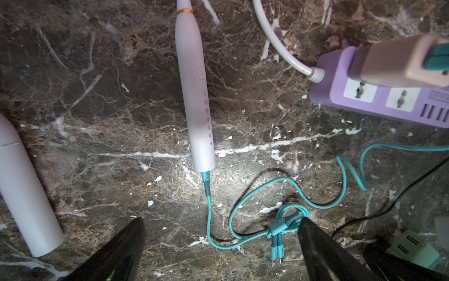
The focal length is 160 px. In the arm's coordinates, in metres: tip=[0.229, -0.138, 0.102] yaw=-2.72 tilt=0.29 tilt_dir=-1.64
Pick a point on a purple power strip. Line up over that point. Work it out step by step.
Purple power strip: at (364, 97)
Where the gripper would land: (210, 171)
Offset right in the image: about 0.151 m
Offset up in the image: about 0.071 m
Image right, in the arm's axes = (cos(yaw), sin(yaw)) = (cos(-2.72), sin(-2.72)) = (-0.912, -0.409)
Image up, in the arm's axes = (-sin(yaw), cos(yaw)) = (0.409, -0.912)
Move = offset right * image right + offset up * image up = 0.151 * (-0.912, -0.409) + 0.071 * (0.409, -0.912) = (-0.109, -0.127) m
New position = tip + move = (0.229, -0.138) + (-0.109, -0.127) = (0.120, -0.265) m
Distance to move = sqrt((-0.109)^2 + (-0.127)^2) = 0.167 m
Lined up before moving (within 0.02 m)? 0.167 >= 0.02, so no
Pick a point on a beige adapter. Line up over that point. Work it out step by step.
Beige adapter: at (401, 63)
Where the gripper would land: (210, 171)
Offset right in the image: about 0.127 m
Offset up in the image: about 0.091 m
Image right, in the arm's axes = (cos(yaw), sin(yaw)) = (cos(-2.72), sin(-2.72)) = (-0.912, -0.409)
Image up, in the arm's axes = (-sin(yaw), cos(yaw)) = (0.409, -0.912)
Move = offset right * image right + offset up * image up = 0.127 * (-0.912, -0.409) + 0.091 * (0.409, -0.912) = (-0.079, -0.135) m
New position = tip + move = (0.229, -0.138) + (-0.079, -0.135) = (0.150, -0.273) m
Distance to move = sqrt((-0.079)^2 + (-0.135)^2) = 0.156 m
Lined up before moving (within 0.02 m)? 0.156 >= 0.02, so no
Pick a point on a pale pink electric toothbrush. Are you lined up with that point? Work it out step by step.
Pale pink electric toothbrush: at (194, 97)
Where the gripper would land: (210, 171)
Offset right in the image: about -0.013 m
Offset up in the image: about 0.073 m
Image right, in the arm's axes = (cos(yaw), sin(yaw)) = (cos(-2.72), sin(-2.72)) = (-0.912, -0.409)
Image up, in the arm's axes = (-sin(yaw), cos(yaw)) = (0.409, -0.912)
Move = offset right * image right + offset up * image up = -0.013 * (-0.912, -0.409) + 0.073 * (0.409, -0.912) = (0.042, -0.061) m
New position = tip + move = (0.229, -0.138) + (0.042, -0.061) = (0.271, -0.199) m
Distance to move = sqrt(0.042^2 + (-0.061)^2) = 0.074 m
Lined up (within 0.02 m)? 0.074 >= 0.02, so no
